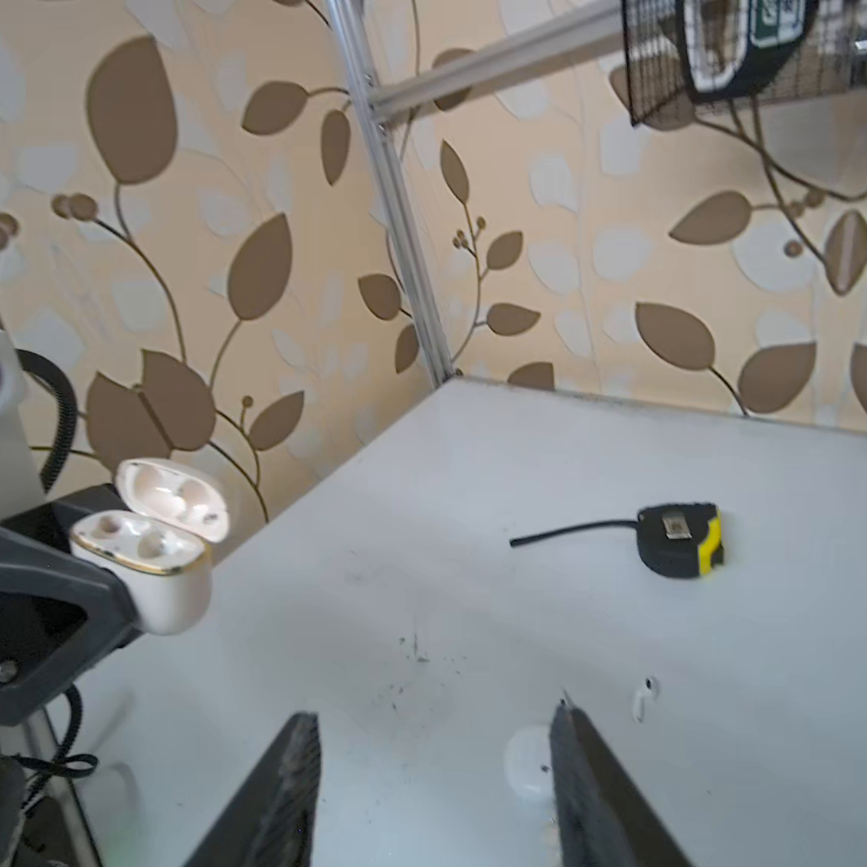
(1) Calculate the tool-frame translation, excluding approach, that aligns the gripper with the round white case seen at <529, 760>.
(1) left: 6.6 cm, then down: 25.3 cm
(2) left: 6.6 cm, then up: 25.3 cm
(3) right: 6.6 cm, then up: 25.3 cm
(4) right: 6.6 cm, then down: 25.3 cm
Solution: 4
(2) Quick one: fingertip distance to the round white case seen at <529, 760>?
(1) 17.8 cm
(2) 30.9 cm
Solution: 2
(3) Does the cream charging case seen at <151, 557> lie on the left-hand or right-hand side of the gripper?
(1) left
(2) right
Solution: 1
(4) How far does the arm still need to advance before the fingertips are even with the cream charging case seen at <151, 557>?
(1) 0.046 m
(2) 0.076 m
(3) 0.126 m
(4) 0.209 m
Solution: 2
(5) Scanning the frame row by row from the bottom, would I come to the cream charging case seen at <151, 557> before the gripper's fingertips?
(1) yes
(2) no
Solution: 2
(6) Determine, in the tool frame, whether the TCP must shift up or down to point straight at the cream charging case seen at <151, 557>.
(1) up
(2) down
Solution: 2
